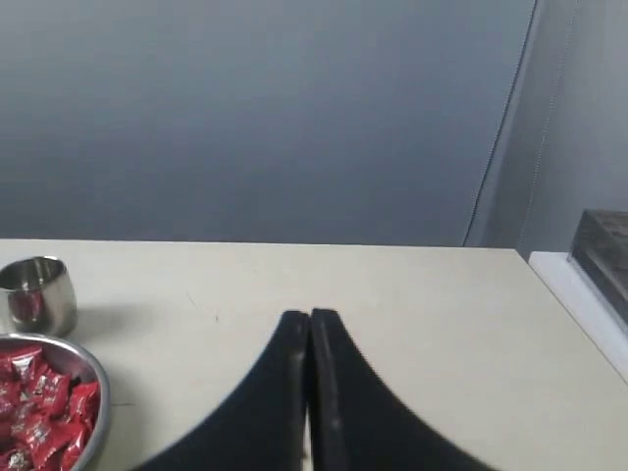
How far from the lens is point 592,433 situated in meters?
0.462

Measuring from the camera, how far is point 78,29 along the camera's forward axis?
811 millimetres

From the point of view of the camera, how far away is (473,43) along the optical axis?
87.0 centimetres

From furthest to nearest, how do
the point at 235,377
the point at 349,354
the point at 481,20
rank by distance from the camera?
the point at 481,20
the point at 235,377
the point at 349,354

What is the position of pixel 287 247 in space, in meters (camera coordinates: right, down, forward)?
(-0.037, 0.049, 0.728)

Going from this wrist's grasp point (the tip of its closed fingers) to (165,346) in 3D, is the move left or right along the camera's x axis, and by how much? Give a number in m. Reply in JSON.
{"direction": "left", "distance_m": 0.161}

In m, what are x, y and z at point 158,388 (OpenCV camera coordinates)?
(-0.152, 0.171, 0.482)

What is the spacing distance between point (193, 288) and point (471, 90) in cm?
62.2

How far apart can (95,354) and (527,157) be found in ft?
2.679

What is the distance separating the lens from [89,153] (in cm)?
90.0

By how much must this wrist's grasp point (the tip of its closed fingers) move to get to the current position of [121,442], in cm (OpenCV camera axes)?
(-16.7, 16.7, 30.7)

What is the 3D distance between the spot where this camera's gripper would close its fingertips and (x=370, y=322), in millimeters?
481

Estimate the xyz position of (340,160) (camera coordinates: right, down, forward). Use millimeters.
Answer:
(56, -107, 943)

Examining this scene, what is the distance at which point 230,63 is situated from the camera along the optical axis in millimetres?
850

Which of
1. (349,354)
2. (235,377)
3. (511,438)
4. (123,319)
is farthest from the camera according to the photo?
(123,319)

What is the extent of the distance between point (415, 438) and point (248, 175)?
35.16 inches

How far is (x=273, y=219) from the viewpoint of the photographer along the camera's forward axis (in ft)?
3.246

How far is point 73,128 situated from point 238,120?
29.6 centimetres

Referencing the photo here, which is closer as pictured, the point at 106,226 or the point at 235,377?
the point at 235,377

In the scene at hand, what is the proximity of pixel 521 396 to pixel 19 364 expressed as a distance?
0.500 metres

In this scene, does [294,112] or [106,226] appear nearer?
[294,112]

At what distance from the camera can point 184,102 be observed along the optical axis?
2.862 feet

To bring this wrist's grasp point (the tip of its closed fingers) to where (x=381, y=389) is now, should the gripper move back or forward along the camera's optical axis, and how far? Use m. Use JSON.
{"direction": "back", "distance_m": 0.039}

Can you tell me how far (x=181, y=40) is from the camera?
829mm

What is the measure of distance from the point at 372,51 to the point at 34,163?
0.650m

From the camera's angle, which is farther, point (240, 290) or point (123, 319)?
point (240, 290)

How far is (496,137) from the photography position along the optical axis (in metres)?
0.951
